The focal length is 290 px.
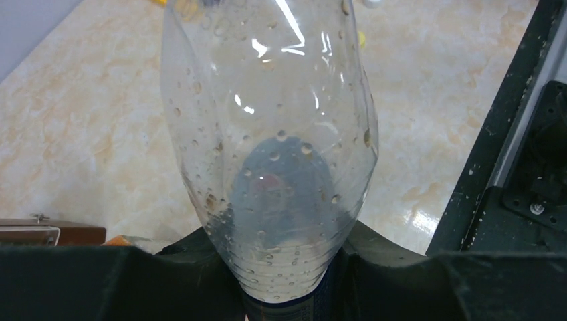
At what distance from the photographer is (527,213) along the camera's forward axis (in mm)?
337

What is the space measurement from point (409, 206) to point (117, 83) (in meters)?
0.477

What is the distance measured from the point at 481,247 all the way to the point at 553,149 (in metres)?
0.144

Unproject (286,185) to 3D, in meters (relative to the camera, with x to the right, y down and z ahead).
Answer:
(0.000, 0.007, 0.078)

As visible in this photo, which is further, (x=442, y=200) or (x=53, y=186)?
(x=53, y=186)

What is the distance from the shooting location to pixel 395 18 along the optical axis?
0.457 meters

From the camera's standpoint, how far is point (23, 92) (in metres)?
0.474

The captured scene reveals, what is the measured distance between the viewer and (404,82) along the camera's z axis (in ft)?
1.375

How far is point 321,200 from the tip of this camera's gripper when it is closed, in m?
0.070

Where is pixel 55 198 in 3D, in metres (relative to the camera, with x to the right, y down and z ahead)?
(-0.332, 0.055, 0.406)

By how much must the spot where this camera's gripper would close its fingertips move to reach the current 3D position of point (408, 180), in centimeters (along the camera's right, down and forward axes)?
(15.5, 0.7, 22.4)

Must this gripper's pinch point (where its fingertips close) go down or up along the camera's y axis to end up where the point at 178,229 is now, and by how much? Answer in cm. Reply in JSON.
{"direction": "down", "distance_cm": 7.0}

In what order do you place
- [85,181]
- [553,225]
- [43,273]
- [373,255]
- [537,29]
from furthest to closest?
[537,29] → [85,181] → [553,225] → [373,255] → [43,273]

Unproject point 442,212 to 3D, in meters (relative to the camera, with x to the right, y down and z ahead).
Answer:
(0.192, 0.065, 0.357)

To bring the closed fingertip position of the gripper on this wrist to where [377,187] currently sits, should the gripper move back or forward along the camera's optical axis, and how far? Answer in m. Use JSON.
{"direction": "forward", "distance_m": 0.224}

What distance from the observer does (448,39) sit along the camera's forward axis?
0.437 metres

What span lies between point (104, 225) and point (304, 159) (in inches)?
16.11

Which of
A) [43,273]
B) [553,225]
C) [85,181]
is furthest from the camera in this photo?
[85,181]

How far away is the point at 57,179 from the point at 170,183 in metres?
0.174

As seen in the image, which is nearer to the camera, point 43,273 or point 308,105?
point 43,273

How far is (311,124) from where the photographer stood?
0.078 metres

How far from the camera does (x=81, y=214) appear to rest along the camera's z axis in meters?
0.396

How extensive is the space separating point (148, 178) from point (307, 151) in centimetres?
38.4

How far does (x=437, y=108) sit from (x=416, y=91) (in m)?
0.038

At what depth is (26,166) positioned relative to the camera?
0.427 metres

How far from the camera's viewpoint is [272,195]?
0.258ft

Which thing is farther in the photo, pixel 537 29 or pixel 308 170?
pixel 537 29
